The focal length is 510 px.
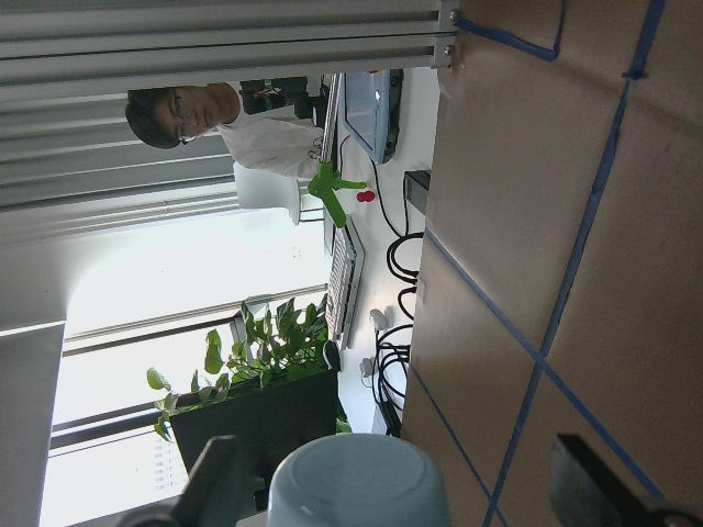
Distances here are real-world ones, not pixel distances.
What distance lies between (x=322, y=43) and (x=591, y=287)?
0.982 feet

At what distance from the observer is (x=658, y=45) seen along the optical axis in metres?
0.30

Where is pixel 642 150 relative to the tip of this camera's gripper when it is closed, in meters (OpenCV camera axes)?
(0.169, -0.129, 0.160)

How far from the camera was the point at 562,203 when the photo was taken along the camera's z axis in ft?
1.30

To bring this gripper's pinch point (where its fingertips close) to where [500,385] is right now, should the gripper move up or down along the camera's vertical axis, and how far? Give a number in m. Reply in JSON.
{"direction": "down", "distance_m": 0.071}

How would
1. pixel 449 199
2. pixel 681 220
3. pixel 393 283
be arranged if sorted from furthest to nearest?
1. pixel 393 283
2. pixel 449 199
3. pixel 681 220

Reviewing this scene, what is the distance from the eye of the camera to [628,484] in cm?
38.4

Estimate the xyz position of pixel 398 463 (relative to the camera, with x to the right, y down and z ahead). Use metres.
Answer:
(0.014, 0.062, 0.157)

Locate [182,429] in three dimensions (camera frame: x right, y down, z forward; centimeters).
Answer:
(-30.5, 29.7, 91.2)

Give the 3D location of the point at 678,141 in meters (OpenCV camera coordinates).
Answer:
(0.188, -0.071, 0.295)

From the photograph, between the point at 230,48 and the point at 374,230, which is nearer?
the point at 230,48

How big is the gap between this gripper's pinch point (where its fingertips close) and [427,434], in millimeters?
639

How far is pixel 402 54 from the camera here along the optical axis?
475 millimetres

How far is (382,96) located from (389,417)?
2.213ft

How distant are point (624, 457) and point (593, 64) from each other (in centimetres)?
28.6

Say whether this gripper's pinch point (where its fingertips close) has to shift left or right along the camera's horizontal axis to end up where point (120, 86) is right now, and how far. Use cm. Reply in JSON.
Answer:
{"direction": "left", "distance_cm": 19.9}

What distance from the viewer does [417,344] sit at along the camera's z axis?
0.73 metres

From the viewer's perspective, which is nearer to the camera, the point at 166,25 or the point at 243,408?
the point at 166,25

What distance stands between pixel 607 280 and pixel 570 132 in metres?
0.11

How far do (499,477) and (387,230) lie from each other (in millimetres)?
512

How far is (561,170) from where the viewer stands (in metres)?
0.39

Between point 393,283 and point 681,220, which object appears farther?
point 393,283

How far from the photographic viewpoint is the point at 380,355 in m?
1.15

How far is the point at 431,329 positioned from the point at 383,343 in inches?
17.91

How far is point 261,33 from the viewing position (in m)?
0.42

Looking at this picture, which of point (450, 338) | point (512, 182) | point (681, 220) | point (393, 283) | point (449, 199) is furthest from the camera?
point (393, 283)

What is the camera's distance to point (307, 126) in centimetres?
148.7
